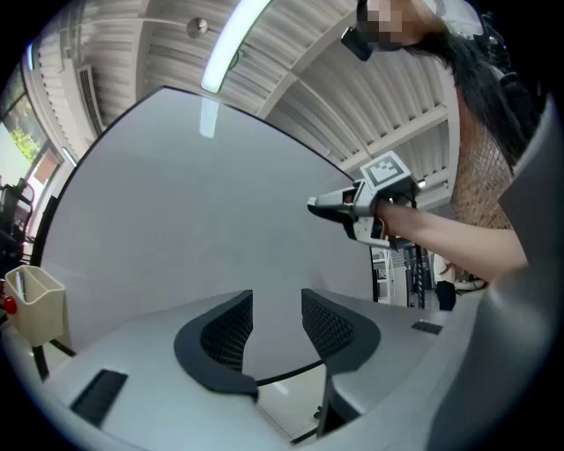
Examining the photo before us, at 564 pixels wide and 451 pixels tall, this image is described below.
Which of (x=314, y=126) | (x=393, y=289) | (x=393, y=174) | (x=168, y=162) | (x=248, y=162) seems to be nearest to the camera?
(x=393, y=174)

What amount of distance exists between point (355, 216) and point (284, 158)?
0.351 metres

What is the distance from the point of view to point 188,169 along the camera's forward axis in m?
0.261

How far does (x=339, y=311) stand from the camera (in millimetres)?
68

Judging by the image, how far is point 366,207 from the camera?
19.1cm

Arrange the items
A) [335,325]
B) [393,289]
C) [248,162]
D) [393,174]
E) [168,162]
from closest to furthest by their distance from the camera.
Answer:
[335,325] < [393,174] < [168,162] < [248,162] < [393,289]

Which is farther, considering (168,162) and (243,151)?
(243,151)

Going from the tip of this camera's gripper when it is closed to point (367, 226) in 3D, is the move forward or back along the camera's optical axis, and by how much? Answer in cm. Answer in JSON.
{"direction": "forward", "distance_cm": 8.9}

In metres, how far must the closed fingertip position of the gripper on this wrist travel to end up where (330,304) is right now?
0.039

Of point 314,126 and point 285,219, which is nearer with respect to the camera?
point 285,219

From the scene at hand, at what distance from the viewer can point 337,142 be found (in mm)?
1764

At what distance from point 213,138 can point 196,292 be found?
39.8cm

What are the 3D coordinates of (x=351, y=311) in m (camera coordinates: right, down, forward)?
(0.041, 0.052, 0.066)

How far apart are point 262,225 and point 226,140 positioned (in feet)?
0.932

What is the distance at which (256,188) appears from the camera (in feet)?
1.149

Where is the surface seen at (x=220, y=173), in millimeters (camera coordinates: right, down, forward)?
(-157, -128, 305)

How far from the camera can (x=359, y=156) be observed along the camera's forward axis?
1.843 metres

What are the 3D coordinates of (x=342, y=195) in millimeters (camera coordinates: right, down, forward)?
(111, -54, 235)

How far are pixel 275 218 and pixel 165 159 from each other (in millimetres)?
316

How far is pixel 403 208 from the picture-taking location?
17.2 cm

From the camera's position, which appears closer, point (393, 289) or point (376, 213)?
point (376, 213)

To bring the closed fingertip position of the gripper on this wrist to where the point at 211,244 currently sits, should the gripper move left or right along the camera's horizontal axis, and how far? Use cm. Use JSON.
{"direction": "left", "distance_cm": 15.4}

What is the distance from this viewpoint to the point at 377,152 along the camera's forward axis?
62.98 inches

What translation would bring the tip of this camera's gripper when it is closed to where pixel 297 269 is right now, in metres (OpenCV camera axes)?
(0.030, 0.066, 0.234)

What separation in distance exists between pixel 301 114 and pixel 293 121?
0.498ft

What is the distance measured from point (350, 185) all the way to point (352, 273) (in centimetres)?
50.5

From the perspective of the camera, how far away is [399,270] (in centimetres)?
311.3
